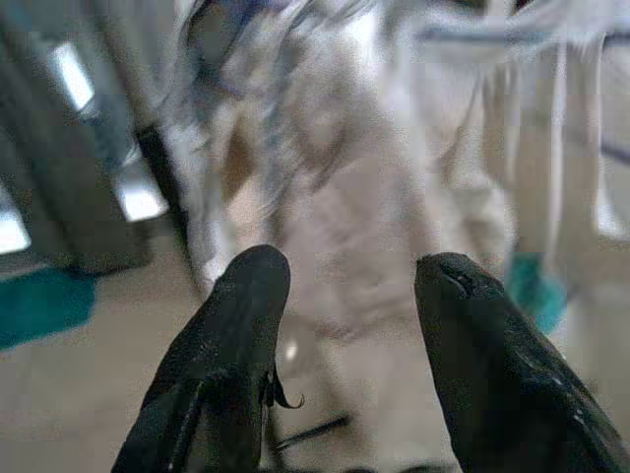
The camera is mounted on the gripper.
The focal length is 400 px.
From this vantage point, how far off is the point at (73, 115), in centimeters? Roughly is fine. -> It's 110 centimeters away.
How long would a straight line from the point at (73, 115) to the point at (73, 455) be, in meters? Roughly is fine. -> Roughly 0.87 meters.
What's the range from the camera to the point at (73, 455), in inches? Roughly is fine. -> It's about 33 inches away.
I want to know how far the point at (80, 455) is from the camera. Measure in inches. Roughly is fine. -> 32 inches.
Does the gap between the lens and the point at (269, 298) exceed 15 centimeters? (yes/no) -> No
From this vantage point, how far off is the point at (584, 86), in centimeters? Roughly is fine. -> Looks like 34 centimeters.
